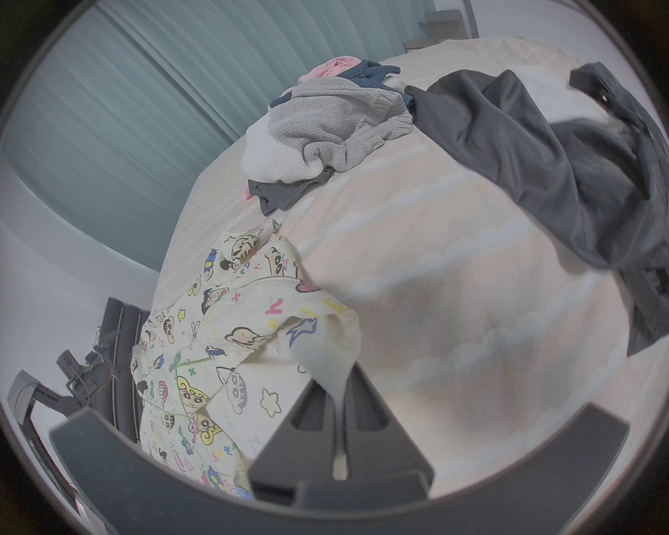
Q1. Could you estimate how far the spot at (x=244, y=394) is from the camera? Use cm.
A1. 14.2 centimetres

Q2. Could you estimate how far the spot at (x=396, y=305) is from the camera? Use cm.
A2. 13.6 centimetres

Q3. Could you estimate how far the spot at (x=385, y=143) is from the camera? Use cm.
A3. 23.1 centimetres

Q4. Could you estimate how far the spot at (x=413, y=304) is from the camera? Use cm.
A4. 13.1 centimetres

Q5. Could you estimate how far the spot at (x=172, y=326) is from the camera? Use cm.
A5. 23.6 centimetres

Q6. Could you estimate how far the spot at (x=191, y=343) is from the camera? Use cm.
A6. 19.7 centimetres

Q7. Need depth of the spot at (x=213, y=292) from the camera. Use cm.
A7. 21.4 centimetres

